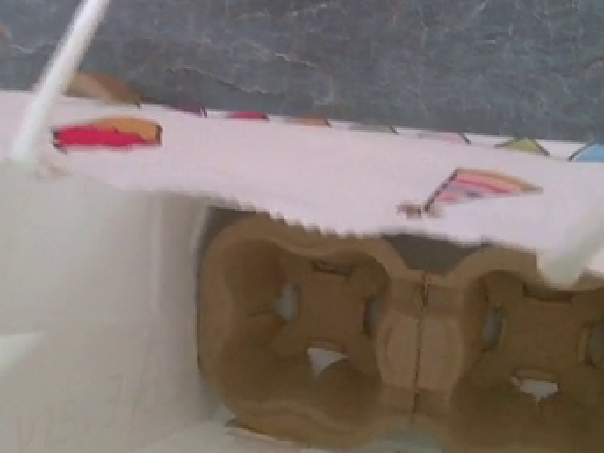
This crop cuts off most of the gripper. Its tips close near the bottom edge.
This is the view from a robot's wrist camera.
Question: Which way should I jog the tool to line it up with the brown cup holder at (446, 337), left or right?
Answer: right

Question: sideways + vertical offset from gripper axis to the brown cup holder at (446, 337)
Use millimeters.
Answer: right 70 mm, then down 108 mm

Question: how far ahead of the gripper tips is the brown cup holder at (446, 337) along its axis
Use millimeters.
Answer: about 162 mm

